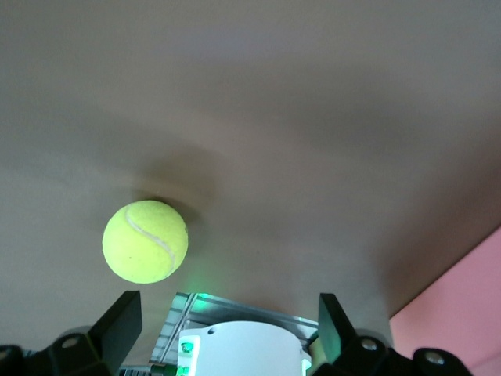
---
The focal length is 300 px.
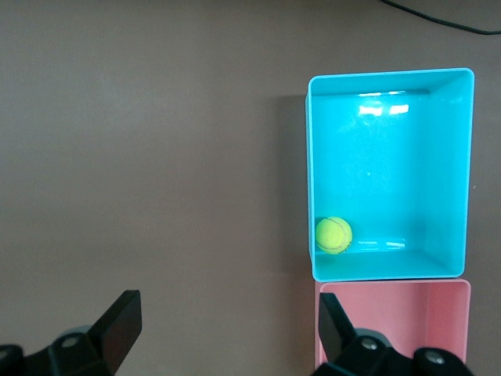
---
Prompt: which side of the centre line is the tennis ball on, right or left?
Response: Right.

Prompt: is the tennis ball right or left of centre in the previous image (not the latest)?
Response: Left.

